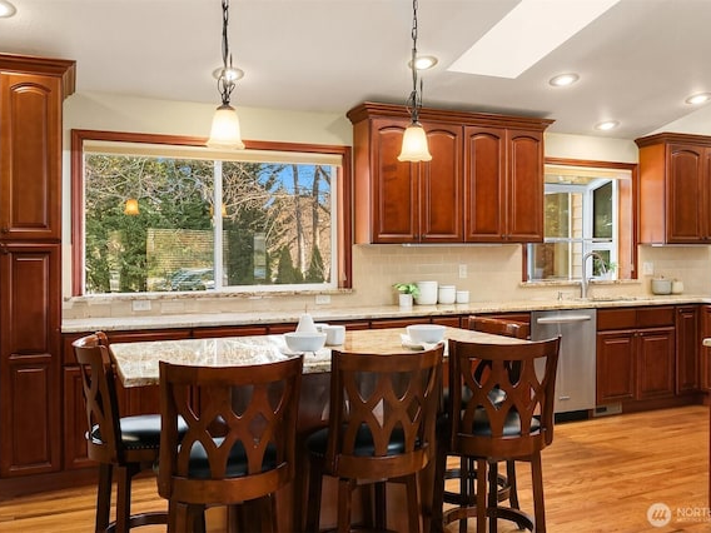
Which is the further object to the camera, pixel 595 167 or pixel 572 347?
pixel 595 167

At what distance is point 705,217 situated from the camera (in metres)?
5.88

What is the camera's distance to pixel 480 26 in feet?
12.8

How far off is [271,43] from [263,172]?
1170 mm

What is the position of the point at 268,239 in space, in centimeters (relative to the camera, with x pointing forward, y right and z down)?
(485, -67, -21)

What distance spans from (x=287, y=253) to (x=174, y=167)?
3.46 ft

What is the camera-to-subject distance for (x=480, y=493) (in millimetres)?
2443

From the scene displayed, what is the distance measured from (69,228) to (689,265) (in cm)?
571

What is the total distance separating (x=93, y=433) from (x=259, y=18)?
2.44 m

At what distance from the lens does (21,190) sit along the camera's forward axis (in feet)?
11.7

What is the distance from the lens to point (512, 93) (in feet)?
16.1

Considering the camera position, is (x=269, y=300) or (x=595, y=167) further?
(x=595, y=167)

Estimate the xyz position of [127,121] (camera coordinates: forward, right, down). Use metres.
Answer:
(4.36, -1.59, -1.01)

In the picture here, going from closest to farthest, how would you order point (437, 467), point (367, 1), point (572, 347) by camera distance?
1. point (437, 467)
2. point (367, 1)
3. point (572, 347)

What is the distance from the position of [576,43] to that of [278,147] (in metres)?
2.25

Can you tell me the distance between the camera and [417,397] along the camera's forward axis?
2.20m

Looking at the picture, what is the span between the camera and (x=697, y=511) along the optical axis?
126 inches

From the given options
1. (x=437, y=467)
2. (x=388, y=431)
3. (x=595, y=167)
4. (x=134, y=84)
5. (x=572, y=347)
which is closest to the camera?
(x=388, y=431)

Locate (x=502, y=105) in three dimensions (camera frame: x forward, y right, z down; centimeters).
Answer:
(511, 121, -132)

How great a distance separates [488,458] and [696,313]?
404cm

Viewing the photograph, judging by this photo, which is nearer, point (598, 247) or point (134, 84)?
point (134, 84)

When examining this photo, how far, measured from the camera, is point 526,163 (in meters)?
5.17

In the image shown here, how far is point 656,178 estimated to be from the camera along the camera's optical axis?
5.85 meters
